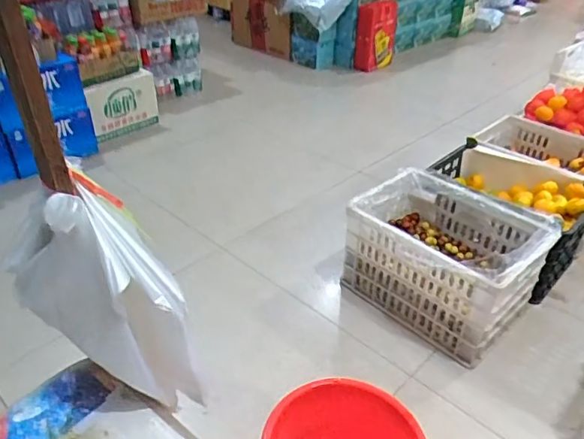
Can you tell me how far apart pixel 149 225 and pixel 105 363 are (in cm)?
129.9

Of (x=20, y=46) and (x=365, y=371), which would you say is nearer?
(x=20, y=46)

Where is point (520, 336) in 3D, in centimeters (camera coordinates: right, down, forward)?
(65.6, 33.5, 145.7)

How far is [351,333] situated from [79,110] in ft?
5.57

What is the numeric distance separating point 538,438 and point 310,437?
57.2 centimetres

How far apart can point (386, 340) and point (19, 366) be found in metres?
1.04

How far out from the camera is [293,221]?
193.3 cm

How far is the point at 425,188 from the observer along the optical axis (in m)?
1.64

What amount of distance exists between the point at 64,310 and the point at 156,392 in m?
0.16

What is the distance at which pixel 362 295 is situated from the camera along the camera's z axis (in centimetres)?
158.6

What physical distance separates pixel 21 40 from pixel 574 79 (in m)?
2.41

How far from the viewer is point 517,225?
1.47m

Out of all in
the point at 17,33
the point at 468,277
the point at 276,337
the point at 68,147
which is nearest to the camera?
the point at 17,33

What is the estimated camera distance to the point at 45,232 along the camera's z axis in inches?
22.72

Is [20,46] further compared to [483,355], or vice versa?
[483,355]

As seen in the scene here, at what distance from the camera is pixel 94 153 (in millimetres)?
2558

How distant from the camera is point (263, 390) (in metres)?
1.30

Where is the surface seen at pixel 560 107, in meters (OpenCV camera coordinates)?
(1.092, -0.457, 2.065)

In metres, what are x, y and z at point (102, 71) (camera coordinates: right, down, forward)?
(-0.944, -0.738, 2.527)

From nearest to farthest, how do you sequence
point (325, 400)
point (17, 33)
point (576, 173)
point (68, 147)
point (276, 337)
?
point (17, 33) < point (325, 400) < point (276, 337) < point (576, 173) < point (68, 147)

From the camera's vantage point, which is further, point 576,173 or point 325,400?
point 576,173

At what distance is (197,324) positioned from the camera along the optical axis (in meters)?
1.35

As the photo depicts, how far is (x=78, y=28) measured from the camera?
8.156 ft
